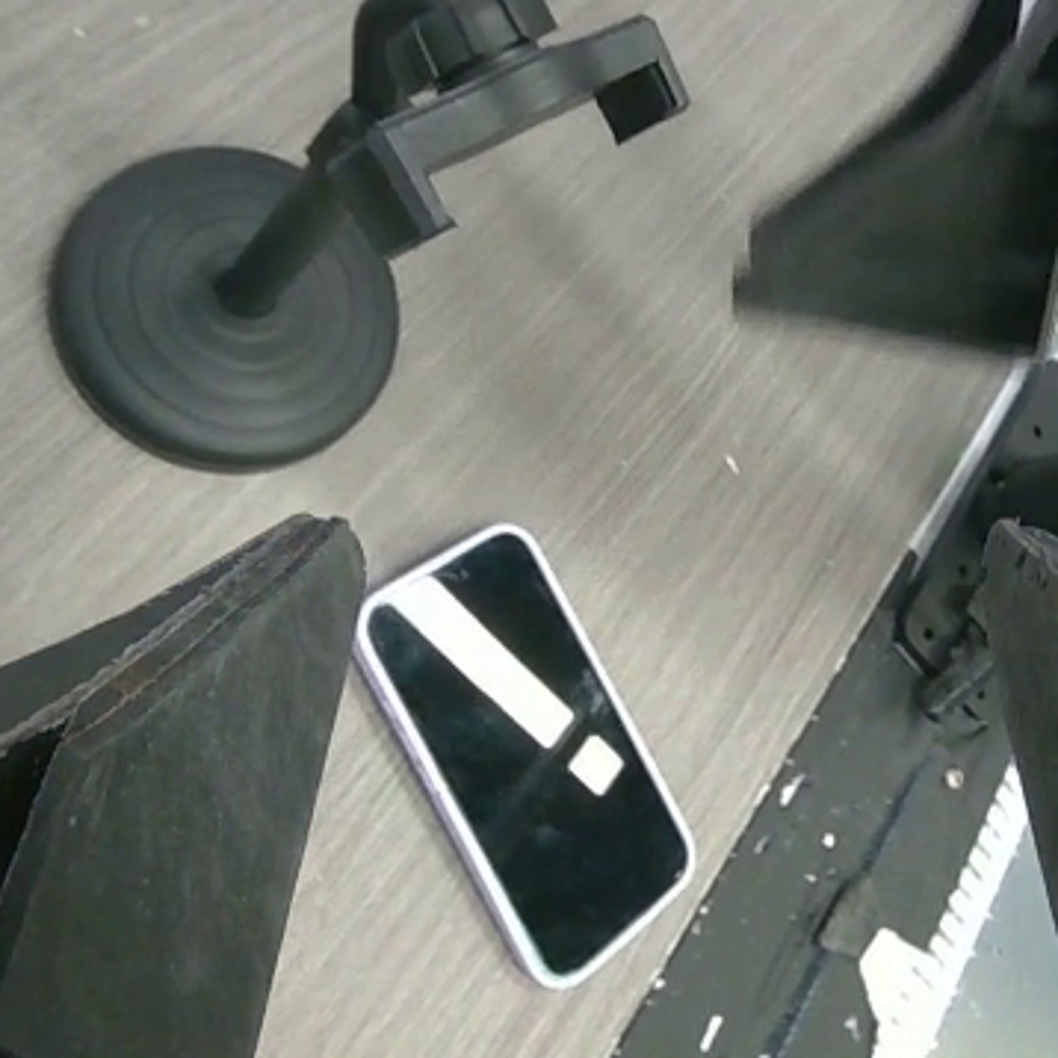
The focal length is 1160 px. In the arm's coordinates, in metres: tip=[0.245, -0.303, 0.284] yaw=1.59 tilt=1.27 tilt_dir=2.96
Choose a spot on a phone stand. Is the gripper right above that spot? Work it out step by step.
Phone stand: at (223, 291)
Going straight down, the gripper lands at: (207, 696)
Offset right in the image ≈ -0.017 m
Offset up in the image ≈ 0.125 m
Image right, in the arm's axes = (cos(yaw), sin(yaw)) = (cos(1.59), sin(1.59)) = (-0.019, 1.000)
Image up, in the arm's axes = (-sin(yaw), cos(yaw)) = (-1.000, -0.019)
Move = offset right * image right + offset up * image up = -0.017 * (-0.019, 1.000) + 0.125 * (-1.000, -0.019) = (-0.125, -0.019) m
Target = tip + move = (0.245, -0.303) + (-0.125, -0.019) = (0.120, -0.322) m
Distance to move = sqrt((-0.125)^2 + (-0.019)^2) = 0.126 m
Lined up (within 0.02 m)? 0.126 >= 0.02, so no
